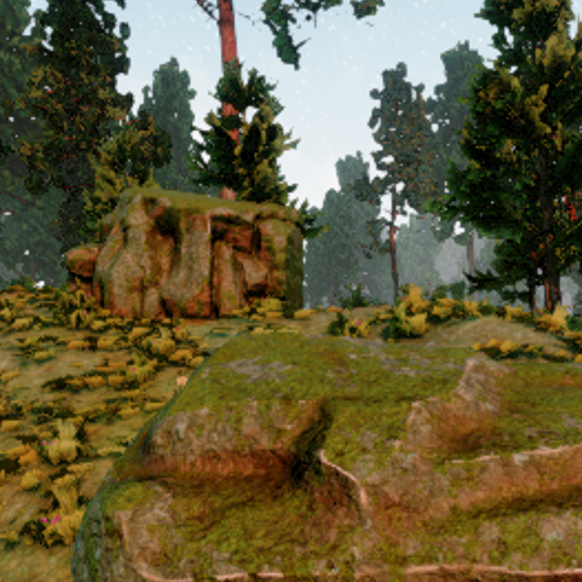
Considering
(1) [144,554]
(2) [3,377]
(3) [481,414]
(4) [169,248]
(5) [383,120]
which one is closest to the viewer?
(1) [144,554]

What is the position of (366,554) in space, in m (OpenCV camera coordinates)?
(0.36, 1.25, 3.17)

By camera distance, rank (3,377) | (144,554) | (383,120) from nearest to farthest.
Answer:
(144,554), (3,377), (383,120)

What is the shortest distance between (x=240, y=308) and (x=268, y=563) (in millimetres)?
10990

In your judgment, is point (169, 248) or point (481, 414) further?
point (169, 248)

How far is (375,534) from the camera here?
3.23m

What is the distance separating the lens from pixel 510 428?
3699 mm

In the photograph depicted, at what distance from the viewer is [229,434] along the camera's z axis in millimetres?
3841

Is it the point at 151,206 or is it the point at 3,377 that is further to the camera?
the point at 151,206

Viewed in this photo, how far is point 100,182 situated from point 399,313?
3717 centimetres

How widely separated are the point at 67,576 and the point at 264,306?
7196 millimetres

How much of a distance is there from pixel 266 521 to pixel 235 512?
18cm

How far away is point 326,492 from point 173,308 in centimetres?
1083

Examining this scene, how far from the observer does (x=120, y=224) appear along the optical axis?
14778 millimetres

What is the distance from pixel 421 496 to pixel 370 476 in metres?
0.27

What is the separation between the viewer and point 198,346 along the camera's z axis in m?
11.4

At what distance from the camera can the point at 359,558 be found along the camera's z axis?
316 centimetres

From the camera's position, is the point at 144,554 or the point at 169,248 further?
the point at 169,248

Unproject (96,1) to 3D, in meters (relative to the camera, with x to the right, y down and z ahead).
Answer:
(-14.04, -21.00, 58.99)

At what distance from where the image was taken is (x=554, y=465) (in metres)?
3.43

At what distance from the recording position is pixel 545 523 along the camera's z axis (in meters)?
3.14

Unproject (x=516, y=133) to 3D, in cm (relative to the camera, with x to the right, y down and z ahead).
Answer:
(651, -434, 2042)

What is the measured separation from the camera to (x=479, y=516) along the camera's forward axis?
3231 millimetres
